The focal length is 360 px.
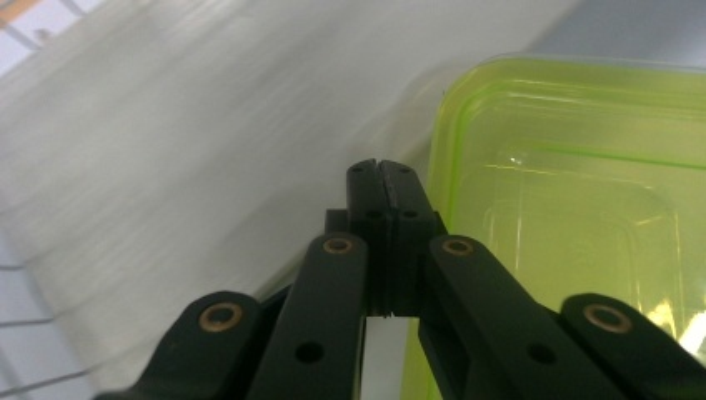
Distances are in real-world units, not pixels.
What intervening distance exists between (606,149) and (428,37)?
83mm

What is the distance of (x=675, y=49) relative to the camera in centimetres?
15.5

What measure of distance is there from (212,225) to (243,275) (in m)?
0.023

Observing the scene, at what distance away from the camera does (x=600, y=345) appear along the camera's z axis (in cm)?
5.5

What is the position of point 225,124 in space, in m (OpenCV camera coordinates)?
(-0.052, -0.031, 0.147)

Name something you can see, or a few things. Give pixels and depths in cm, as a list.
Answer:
- lime lid (575,200): 13.4 cm

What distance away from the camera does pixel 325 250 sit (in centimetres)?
7.7

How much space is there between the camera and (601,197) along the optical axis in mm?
133

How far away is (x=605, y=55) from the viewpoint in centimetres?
15.6

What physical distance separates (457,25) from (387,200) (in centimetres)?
10.1

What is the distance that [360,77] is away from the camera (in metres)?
0.148

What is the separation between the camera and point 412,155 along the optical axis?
0.136 meters

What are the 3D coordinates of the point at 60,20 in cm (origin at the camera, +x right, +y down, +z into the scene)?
(-13.7, -8.4, 16.9)

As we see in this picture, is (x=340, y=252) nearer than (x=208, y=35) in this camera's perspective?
Yes

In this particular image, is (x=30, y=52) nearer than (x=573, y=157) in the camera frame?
No

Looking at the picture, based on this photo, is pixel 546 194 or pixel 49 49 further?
pixel 49 49

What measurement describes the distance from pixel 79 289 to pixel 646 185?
0.707 ft

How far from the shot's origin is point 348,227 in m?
0.087
